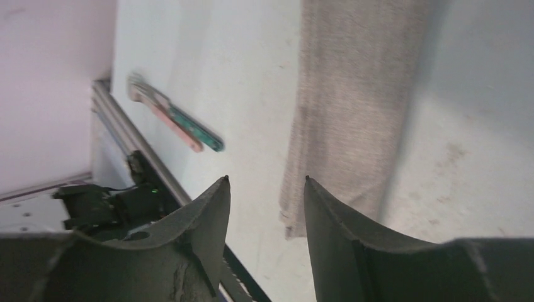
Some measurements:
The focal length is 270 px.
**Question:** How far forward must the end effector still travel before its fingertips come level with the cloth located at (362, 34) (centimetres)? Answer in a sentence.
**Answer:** For the fingertips to be even with the cloth located at (362, 34), the arm must advance 10.1 cm.

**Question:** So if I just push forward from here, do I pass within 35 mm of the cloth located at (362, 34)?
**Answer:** no

